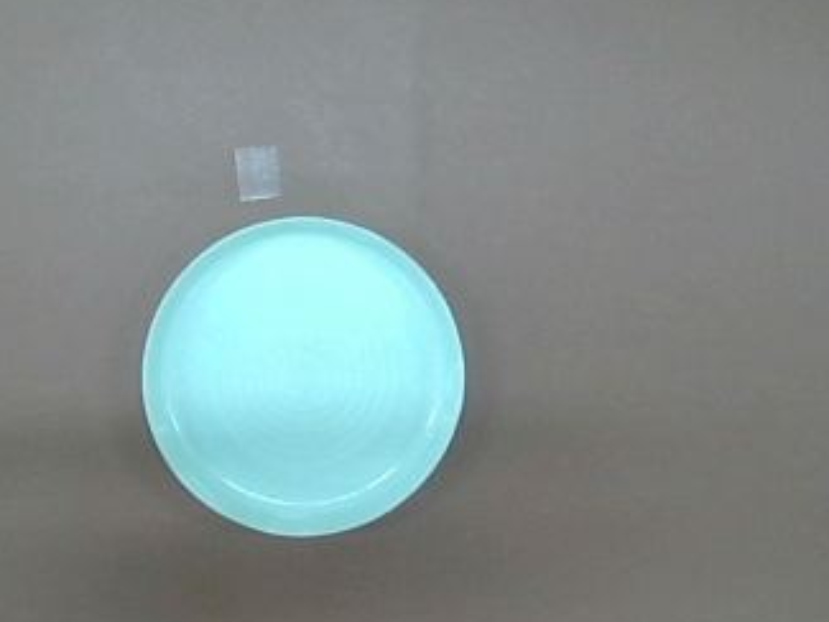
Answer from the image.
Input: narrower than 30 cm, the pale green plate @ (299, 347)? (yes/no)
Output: yes
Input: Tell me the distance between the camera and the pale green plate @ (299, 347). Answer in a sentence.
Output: Looking through the camera, the pale green plate @ (299, 347) is about 58.1 cm away.
